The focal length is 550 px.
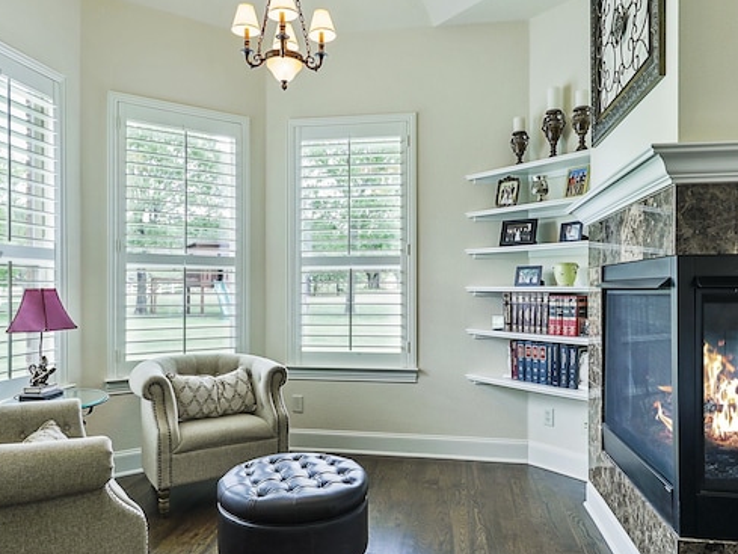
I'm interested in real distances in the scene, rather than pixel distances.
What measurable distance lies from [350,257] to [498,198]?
4.07ft

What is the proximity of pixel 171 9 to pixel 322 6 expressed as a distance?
1.16 meters

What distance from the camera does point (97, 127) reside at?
3878mm

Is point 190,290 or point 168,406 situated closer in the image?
point 168,406

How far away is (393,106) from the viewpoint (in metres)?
4.41

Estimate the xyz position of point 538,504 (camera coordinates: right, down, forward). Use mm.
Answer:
(1037, 1399, 3345)

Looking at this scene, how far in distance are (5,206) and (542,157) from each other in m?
3.55

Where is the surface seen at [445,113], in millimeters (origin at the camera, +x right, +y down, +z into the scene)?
(606, -1285, 4331)

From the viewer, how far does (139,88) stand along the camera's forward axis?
159 inches

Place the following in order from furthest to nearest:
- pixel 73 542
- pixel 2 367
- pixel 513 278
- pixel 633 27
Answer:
pixel 513 278 → pixel 2 367 → pixel 633 27 → pixel 73 542

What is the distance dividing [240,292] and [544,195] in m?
2.47

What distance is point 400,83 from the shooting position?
4.42 m

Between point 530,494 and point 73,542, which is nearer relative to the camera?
point 73,542

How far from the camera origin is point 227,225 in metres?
4.39

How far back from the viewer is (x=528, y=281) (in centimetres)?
398

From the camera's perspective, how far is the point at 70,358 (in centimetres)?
365

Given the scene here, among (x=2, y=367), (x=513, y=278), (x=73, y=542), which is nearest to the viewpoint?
(x=73, y=542)

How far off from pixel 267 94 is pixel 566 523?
384 centimetres

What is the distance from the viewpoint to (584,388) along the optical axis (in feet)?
12.0

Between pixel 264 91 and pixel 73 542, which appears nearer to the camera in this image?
pixel 73 542

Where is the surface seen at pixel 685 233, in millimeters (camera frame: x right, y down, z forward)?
(1159, -160, 2012)

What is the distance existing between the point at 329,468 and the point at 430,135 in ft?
9.00

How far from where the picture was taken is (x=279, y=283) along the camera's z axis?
4551mm
